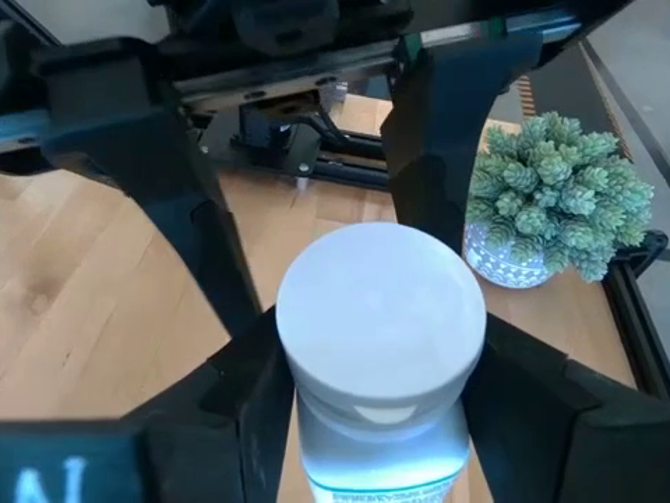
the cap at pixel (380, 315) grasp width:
3.7 cm
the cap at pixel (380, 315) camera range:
8.2 cm
